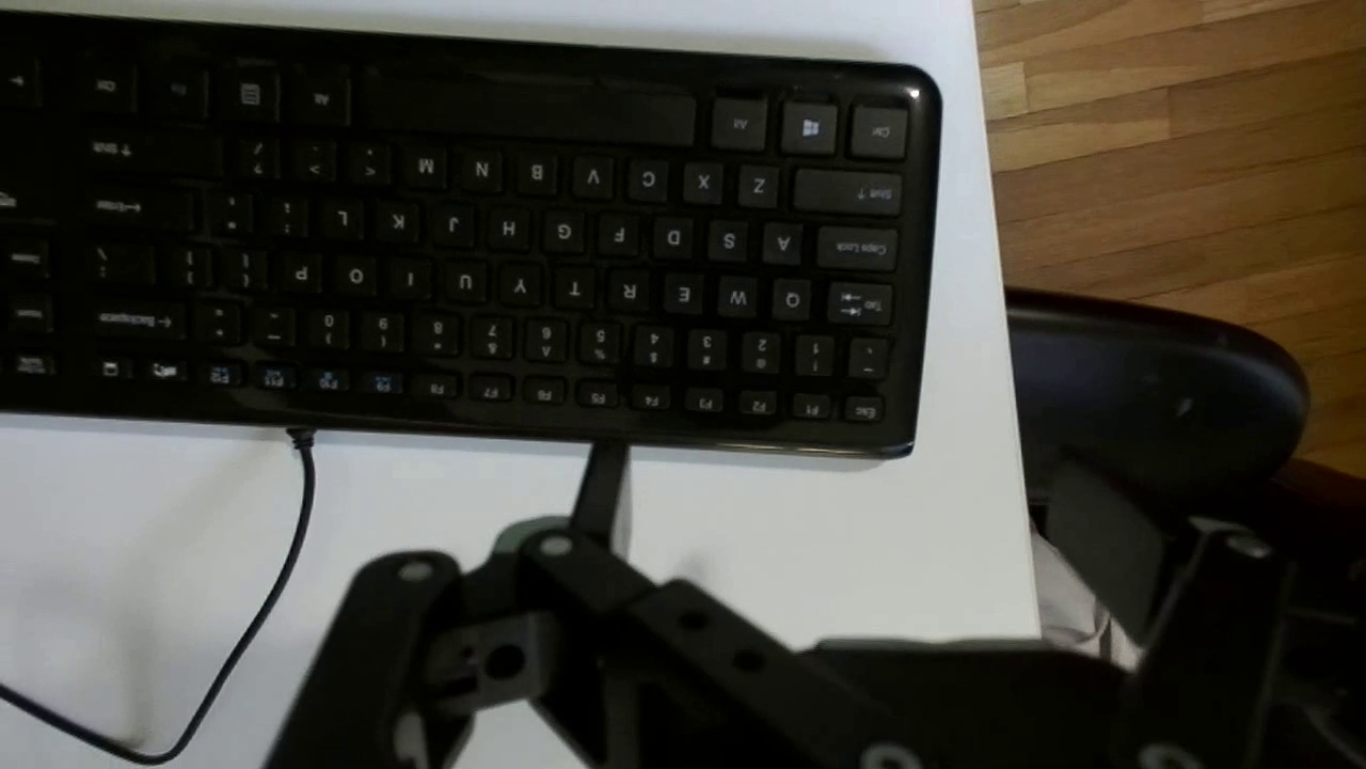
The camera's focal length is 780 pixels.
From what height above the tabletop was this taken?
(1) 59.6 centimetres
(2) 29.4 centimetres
2
